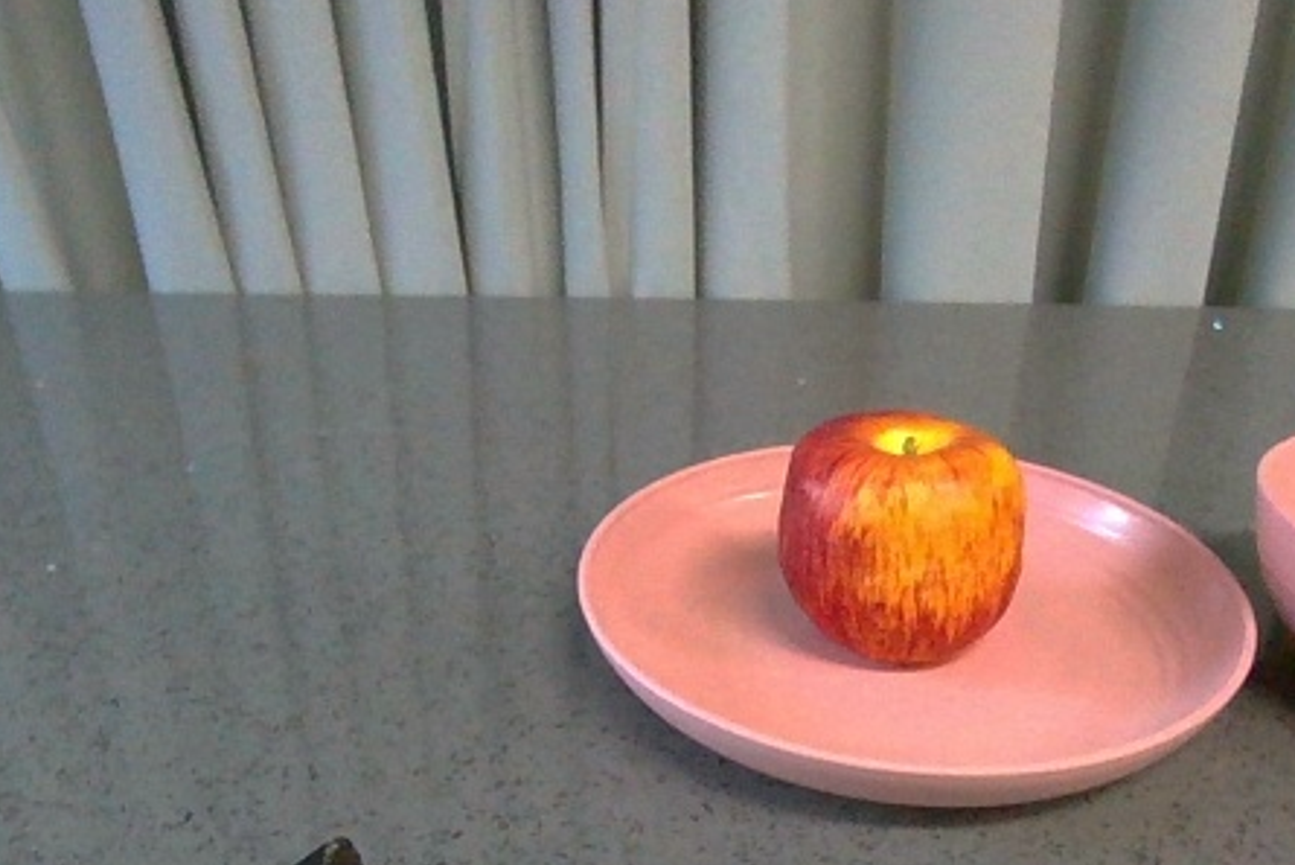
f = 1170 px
1. After a horizontal flip of this frame, like a selfie preview, where would the apple located at [900, 519] appear: left or right?
left
2. Pulling the apple located at [900, 519] toward the side edge of the photo it's closest to: left or right?
right
